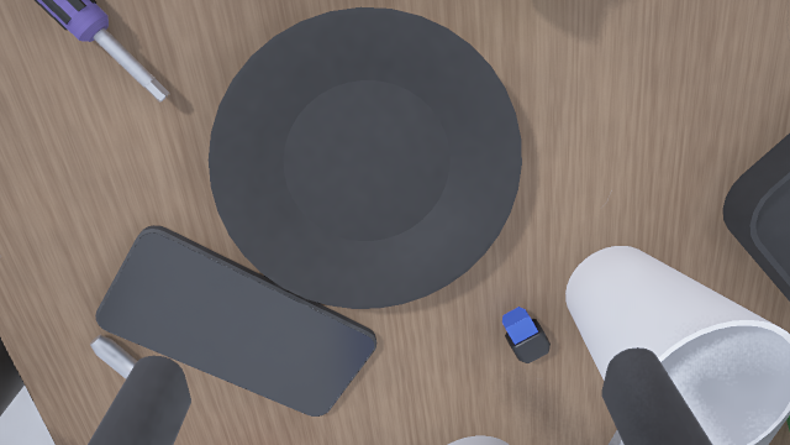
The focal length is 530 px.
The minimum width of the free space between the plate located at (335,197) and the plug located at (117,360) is 10.9 cm.
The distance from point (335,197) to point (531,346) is 16.3 cm.
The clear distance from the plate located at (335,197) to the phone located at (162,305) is 1.8 cm.
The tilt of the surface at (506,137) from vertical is 60 deg.
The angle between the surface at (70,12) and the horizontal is 7 deg.
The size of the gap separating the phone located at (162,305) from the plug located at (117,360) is 0.6 cm.
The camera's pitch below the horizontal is 66 deg.
